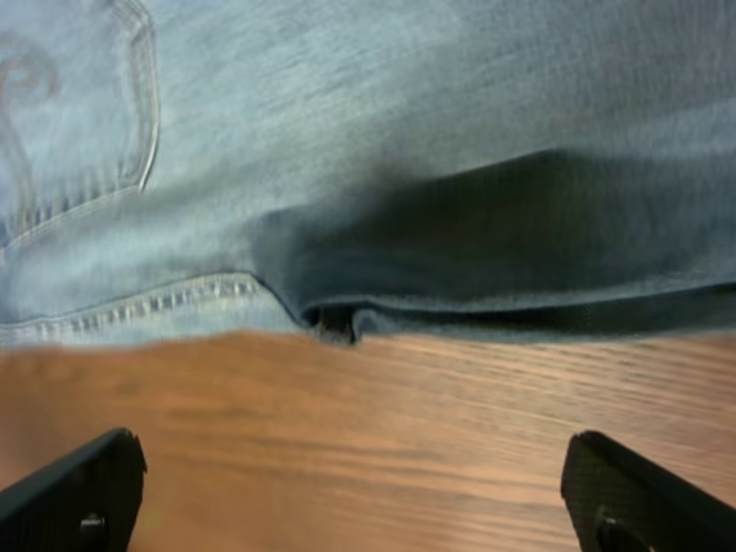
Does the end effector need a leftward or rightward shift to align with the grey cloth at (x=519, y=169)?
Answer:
right
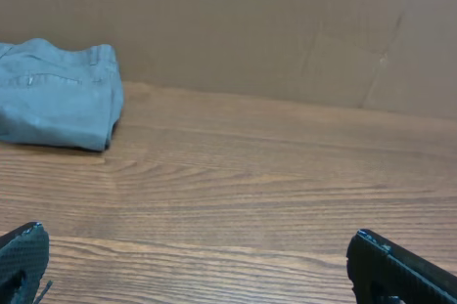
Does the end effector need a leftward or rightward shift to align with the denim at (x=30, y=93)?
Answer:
left
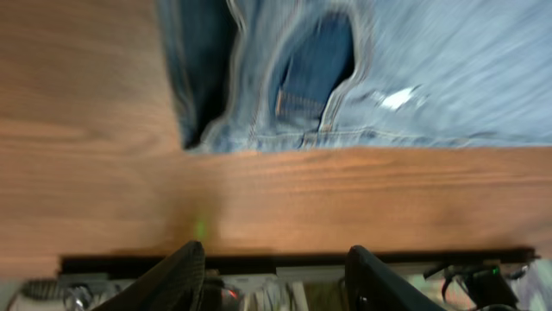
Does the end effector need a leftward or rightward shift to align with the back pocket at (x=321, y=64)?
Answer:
right
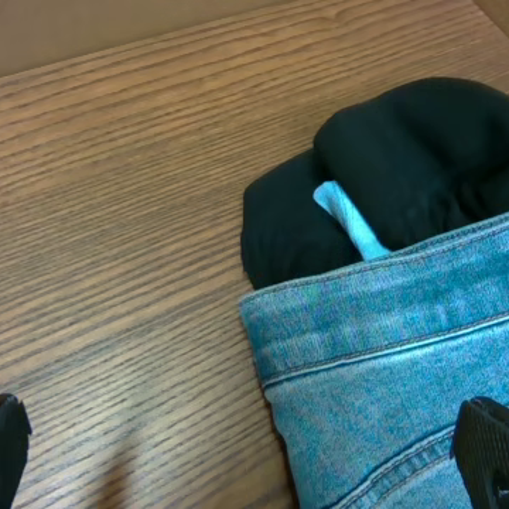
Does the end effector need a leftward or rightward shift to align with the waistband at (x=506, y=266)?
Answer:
right
